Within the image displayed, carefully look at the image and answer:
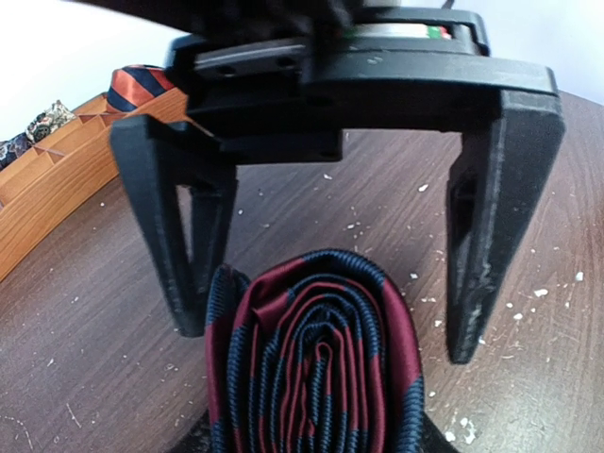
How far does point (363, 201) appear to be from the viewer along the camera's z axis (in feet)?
0.661

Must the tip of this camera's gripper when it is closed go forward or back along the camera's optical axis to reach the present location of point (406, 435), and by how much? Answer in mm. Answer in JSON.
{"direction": "back", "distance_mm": 32}

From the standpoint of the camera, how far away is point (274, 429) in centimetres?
7.5

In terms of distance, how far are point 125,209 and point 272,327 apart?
211 mm

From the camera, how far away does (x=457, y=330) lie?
0.086 meters

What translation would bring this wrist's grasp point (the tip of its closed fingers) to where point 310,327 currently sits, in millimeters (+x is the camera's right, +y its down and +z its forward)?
(-1, -24, 0)

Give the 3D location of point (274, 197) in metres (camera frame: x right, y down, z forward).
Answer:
(-0.025, -0.026, 0.217)

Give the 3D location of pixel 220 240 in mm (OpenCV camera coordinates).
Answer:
(-38, 2, 130)

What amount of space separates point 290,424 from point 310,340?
0.087ft

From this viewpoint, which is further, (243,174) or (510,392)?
(243,174)

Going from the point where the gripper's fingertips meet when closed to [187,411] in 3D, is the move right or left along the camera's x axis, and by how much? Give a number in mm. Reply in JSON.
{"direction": "left", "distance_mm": 55}

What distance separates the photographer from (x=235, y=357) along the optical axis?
80mm

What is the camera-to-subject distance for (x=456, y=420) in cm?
10.0

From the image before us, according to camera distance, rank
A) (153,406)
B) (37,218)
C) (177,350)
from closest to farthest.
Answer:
(153,406), (177,350), (37,218)

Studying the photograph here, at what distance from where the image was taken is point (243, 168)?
0.825ft

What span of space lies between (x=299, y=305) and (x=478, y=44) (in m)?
0.093

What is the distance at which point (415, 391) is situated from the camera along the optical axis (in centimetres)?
6.6

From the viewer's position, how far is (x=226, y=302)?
0.092 m

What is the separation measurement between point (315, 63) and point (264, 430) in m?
0.098

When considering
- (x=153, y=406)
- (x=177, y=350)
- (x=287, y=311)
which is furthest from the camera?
(x=177, y=350)

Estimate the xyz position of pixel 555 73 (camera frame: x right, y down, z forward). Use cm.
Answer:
(38.5, -25.6, 35.2)

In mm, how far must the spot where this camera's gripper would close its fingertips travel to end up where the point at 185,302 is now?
54

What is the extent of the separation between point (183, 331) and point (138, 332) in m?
0.067

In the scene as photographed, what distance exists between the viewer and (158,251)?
0.316 ft

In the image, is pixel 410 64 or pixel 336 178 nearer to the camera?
pixel 410 64

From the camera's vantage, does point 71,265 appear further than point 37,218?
No

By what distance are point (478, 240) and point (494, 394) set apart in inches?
3.02
